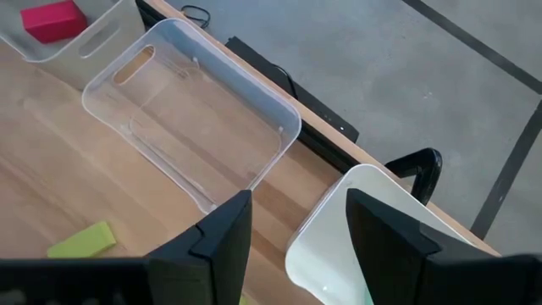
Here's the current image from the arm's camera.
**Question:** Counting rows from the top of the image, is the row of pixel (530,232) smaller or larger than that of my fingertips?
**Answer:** The row number is larger for pixel (530,232).

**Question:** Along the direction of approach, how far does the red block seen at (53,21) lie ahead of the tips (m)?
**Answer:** Estimated 0.292 m.

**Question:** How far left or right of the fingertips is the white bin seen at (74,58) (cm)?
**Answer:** 23.2 cm left to line up with the white bin seen at (74,58).

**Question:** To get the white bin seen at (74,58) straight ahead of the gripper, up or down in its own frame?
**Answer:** In the gripper frame, pointing straight at the white bin seen at (74,58) requires the gripper to move up.

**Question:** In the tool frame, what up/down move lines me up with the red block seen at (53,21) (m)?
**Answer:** The up/down offset of the red block seen at (53,21) from the tool axis, in the gripper's own frame, is 0.091 m up.

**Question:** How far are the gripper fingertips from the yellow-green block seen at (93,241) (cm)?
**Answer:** Distance is 29.9 cm.

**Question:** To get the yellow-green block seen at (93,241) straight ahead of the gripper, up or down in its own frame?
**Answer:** In the gripper's own frame, pointing straight at the yellow-green block seen at (93,241) requires the gripper to move down.

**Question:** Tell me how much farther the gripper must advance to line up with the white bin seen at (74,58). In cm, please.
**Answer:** About 21.8 cm.

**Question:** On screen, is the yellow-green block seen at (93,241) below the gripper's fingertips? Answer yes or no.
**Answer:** Yes.

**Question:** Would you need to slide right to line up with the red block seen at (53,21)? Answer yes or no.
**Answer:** no

